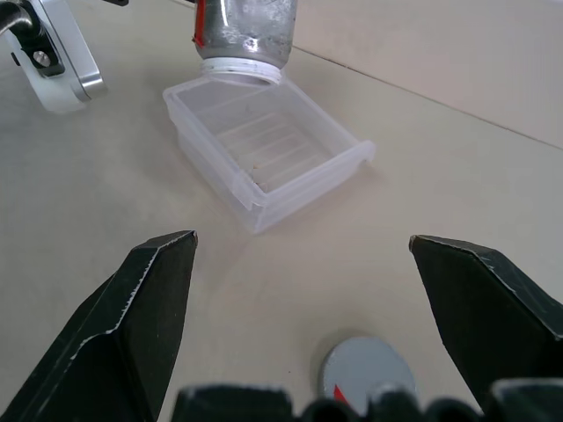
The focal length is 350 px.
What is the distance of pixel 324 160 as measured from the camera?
25.2 cm

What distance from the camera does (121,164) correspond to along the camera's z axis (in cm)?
21.6

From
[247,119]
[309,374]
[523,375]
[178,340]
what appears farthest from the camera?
[247,119]

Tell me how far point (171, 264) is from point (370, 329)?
0.437 ft

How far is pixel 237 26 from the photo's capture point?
0.161m

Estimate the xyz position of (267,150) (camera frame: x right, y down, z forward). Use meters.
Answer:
(-0.006, -0.043, 0.248)

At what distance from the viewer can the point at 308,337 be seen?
0.572 feet

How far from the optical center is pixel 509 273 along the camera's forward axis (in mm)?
69

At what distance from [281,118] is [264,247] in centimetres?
11.7

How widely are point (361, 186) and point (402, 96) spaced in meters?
0.136

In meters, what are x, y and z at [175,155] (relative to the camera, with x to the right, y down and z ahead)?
(-0.067, -0.038, 0.229)

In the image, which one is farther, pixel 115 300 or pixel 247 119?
pixel 247 119

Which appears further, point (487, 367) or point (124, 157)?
point (124, 157)

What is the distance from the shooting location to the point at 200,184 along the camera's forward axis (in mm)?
220

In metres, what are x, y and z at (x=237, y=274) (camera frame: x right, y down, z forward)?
(-0.021, 0.034, 0.187)

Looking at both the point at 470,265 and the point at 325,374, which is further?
the point at 325,374

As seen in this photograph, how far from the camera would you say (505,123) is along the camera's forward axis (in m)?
0.326

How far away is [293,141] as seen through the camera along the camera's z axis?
0.845 ft

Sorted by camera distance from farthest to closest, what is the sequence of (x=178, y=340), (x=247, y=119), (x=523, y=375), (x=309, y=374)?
(x=247, y=119)
(x=309, y=374)
(x=178, y=340)
(x=523, y=375)

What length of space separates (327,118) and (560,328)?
0.745ft

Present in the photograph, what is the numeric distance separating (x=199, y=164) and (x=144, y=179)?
0.035m

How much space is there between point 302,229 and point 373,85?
0.188 meters

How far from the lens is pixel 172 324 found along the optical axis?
0.265 feet
